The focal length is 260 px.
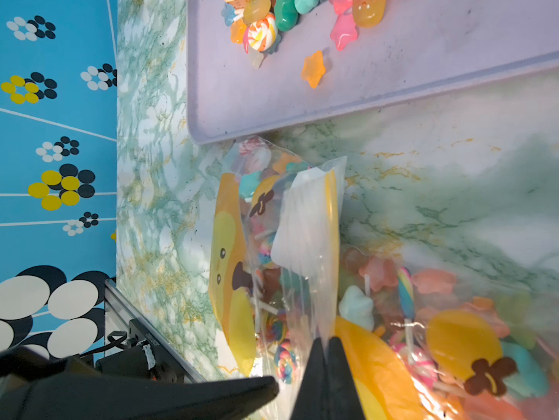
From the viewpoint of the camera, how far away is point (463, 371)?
0.100 m

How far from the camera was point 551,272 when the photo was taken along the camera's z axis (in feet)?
0.310

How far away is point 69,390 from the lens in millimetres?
104

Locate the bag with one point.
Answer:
(306, 226)

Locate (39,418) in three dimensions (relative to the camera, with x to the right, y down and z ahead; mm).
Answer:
(-76, 62, 98)

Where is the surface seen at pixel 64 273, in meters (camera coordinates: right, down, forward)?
(-0.442, 0.122, 0.619)

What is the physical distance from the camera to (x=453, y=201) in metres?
0.122

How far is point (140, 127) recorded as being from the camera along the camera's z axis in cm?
47.7

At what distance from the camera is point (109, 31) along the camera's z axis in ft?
2.060

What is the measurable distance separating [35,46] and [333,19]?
64.7cm

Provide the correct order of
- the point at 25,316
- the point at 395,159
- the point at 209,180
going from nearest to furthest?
the point at 395,159 → the point at 209,180 → the point at 25,316

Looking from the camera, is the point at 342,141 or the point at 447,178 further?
the point at 342,141

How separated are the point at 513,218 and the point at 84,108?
0.752 metres

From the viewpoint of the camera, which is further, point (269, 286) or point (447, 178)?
point (269, 286)

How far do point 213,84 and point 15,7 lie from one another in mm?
517

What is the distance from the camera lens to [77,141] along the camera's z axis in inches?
24.07

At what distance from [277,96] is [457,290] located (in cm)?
18.4

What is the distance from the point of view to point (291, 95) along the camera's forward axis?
20.6 centimetres
